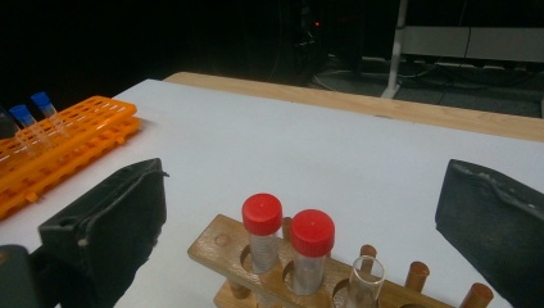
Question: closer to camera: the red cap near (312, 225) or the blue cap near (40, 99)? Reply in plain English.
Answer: Going with the red cap.

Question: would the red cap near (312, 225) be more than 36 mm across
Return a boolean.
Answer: False

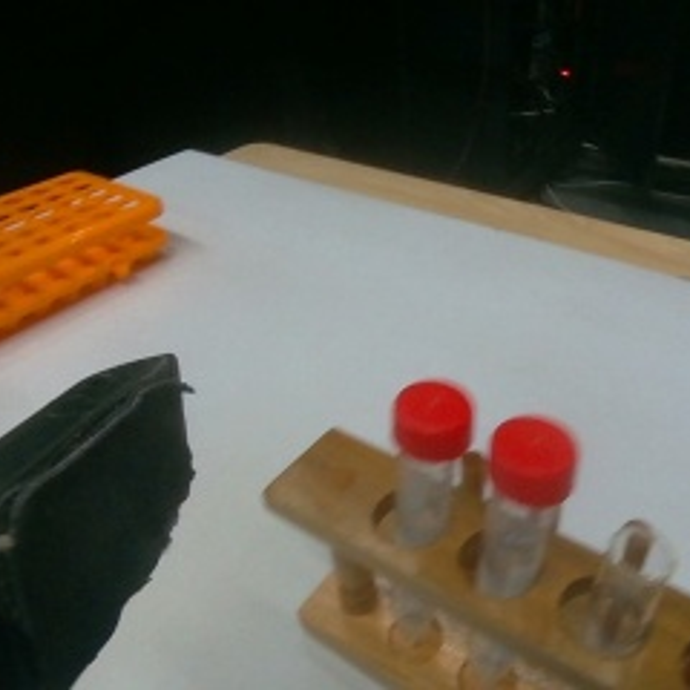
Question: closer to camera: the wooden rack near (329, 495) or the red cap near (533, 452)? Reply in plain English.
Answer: Going with the red cap.

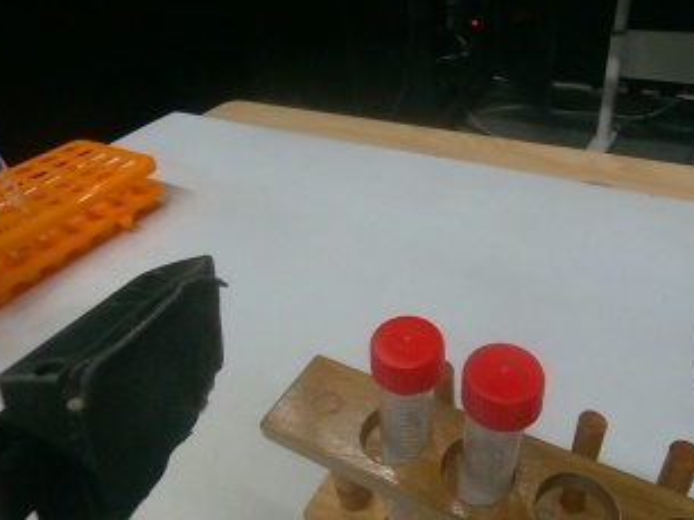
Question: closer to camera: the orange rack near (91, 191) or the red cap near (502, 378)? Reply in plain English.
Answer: Going with the red cap.

